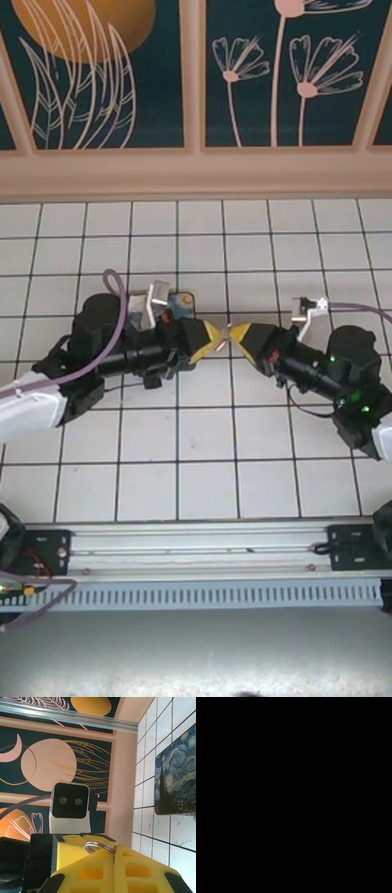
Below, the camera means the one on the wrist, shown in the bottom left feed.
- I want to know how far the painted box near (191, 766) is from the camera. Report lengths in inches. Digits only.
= 8.7
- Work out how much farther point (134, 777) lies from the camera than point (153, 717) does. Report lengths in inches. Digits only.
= 8.5
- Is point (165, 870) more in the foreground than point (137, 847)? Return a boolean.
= True
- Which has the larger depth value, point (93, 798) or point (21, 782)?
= point (21, 782)
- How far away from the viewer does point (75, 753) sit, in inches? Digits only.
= 31.1
